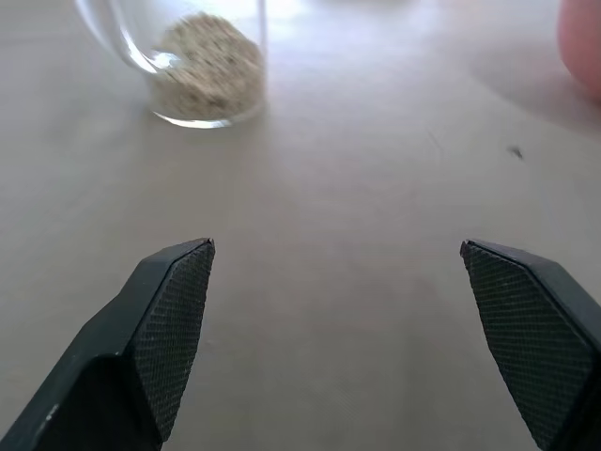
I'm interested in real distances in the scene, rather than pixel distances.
distance from point (156, 344) to point (261, 349): 1.7 in
depth gap point (112, 135) vs point (261, 349): 3.0 in
point-to-point distance point (314, 88)–point (275, 142): 2.1 in
point (564, 47) depth: 7.8 in
depth reading for point (314, 88): 8.5 in
depth at point (156, 344): 2.5 in
